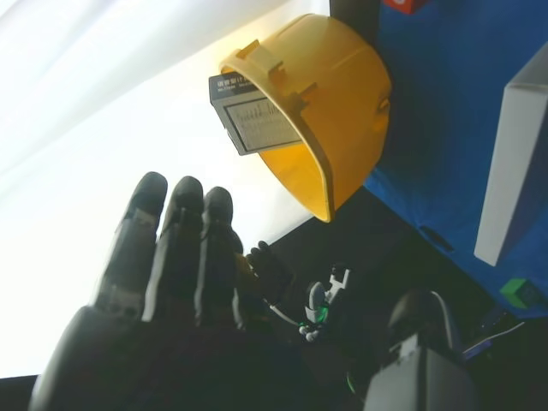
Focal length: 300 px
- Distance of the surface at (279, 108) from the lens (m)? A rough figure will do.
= 0.22
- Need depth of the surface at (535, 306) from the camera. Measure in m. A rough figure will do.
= 0.32
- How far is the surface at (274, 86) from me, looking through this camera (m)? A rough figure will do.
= 0.22
